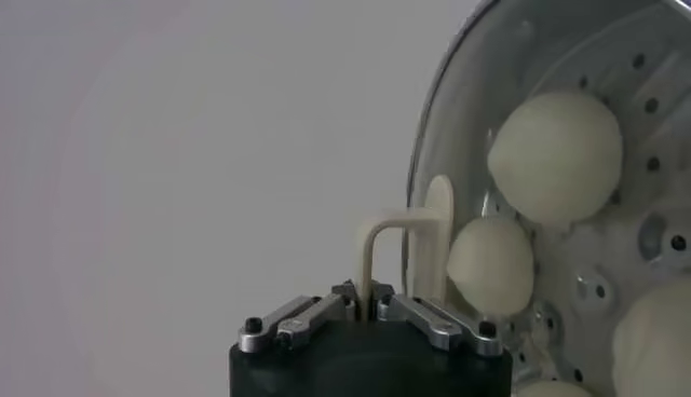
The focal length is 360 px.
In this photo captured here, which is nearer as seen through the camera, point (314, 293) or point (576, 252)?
point (576, 252)

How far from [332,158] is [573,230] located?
0.30 metres

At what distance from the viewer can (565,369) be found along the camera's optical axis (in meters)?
0.21

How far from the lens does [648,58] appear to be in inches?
6.55

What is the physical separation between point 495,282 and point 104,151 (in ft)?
1.51

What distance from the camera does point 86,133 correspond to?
429 mm

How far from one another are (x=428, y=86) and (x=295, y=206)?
0.23 m

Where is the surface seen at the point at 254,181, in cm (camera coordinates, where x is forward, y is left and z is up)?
(45.5, 11.9, 2.3)

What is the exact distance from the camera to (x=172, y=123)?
1.427ft

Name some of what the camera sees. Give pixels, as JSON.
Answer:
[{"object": "clear glass cover", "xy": [438, 119]}]

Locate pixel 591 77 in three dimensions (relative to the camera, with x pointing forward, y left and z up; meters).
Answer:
(0.231, -0.160, 0.080)

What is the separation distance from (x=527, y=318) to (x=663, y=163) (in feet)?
0.45

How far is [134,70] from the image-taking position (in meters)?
0.42

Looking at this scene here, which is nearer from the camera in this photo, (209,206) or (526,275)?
(526,275)

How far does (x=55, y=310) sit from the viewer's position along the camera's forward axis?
461 millimetres

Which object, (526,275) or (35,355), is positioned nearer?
(526,275)

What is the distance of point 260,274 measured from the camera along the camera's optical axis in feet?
1.56

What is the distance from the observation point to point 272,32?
1.403 ft
